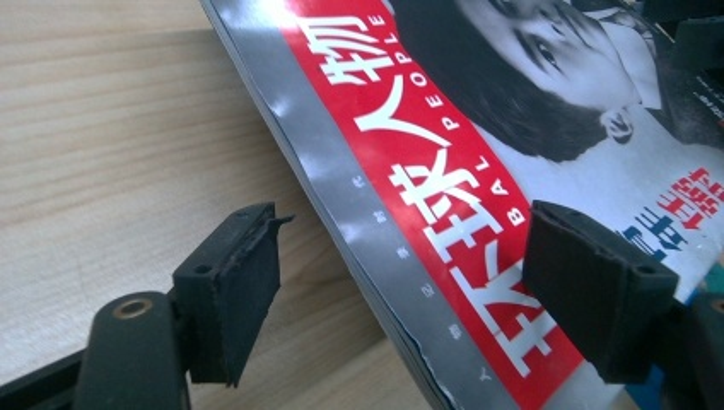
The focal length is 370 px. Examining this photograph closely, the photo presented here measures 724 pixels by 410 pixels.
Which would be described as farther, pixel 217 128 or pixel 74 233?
pixel 217 128

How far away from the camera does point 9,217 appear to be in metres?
0.116

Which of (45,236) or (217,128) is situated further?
(217,128)

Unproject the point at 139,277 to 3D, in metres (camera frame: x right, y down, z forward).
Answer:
(-0.074, 0.024, 0.121)

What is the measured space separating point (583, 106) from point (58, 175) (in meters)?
0.209

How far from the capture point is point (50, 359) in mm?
104

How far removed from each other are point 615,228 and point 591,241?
7.3 centimetres

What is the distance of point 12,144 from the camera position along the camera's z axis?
12.6 centimetres

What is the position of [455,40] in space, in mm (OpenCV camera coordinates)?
(38, -68, 151)

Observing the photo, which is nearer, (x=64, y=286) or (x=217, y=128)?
(x=64, y=286)

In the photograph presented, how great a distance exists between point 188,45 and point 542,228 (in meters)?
0.170

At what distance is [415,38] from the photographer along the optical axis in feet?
0.465

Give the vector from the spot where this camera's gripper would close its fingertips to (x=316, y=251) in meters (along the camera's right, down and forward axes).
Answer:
(-0.028, 0.011, 0.035)

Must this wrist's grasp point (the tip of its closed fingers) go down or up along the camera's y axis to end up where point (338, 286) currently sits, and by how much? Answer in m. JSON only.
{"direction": "down", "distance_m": 0.024}

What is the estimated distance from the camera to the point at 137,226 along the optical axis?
0.128m

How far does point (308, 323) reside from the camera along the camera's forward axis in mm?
134

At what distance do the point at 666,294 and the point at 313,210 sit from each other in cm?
11.9

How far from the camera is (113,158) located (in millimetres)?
136

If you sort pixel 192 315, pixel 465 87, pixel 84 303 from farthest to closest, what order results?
pixel 465 87 → pixel 84 303 → pixel 192 315

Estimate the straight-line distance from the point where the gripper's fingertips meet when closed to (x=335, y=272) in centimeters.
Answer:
4.4

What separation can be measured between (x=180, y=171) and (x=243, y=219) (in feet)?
0.240

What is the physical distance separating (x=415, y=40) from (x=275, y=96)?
0.219ft

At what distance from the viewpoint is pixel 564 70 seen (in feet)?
0.566

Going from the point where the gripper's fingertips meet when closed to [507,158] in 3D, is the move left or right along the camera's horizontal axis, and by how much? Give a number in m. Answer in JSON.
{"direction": "right", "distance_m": 0.041}

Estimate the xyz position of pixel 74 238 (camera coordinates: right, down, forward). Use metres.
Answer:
(-0.094, 0.011, 0.120)

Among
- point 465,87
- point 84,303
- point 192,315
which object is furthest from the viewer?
point 465,87

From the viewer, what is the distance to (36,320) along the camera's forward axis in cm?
10.7
